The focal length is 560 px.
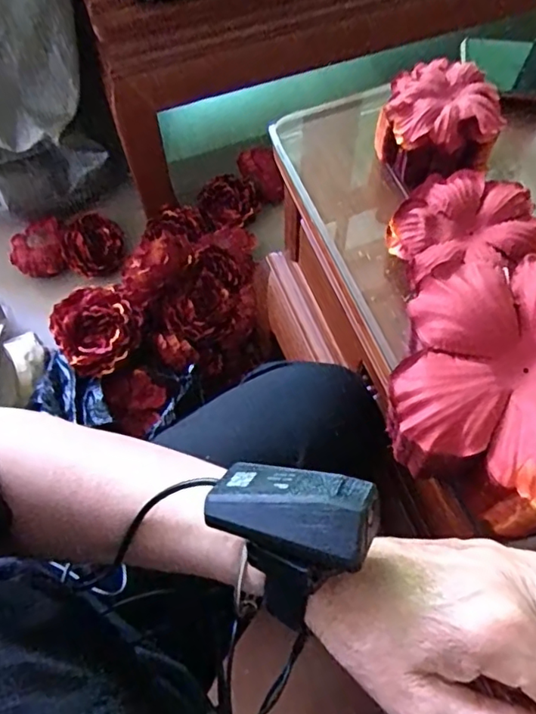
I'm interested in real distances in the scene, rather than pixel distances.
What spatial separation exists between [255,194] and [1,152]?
1.465 feet

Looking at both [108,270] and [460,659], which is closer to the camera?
[460,659]

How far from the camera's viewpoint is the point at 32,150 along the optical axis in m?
0.905

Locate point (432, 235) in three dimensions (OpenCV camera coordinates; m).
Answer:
(0.116, -0.085, 0.396)

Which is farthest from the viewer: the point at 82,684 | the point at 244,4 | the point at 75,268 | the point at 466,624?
the point at 75,268

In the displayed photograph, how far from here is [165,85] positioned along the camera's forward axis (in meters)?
0.853

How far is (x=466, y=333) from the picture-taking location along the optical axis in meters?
0.302

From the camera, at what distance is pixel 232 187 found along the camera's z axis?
1088 millimetres

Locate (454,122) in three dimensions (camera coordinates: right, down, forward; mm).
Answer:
(134, -169, 403)

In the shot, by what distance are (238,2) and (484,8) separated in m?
0.430

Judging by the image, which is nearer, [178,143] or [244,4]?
[244,4]

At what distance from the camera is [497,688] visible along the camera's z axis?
219mm

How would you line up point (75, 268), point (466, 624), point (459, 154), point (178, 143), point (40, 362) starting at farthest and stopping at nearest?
point (178, 143)
point (75, 268)
point (40, 362)
point (459, 154)
point (466, 624)

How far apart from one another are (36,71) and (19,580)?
74.9cm

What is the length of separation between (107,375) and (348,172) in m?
0.468

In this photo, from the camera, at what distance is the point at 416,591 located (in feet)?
0.729

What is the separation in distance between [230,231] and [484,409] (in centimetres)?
78.7

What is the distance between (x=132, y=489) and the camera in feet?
0.933

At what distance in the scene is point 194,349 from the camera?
0.843 metres

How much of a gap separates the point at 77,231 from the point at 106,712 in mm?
866

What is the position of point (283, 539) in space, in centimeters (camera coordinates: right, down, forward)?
(0.6, 7.3, 22.5)

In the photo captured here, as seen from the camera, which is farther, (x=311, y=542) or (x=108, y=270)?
(x=108, y=270)

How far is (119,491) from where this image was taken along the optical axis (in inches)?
11.14
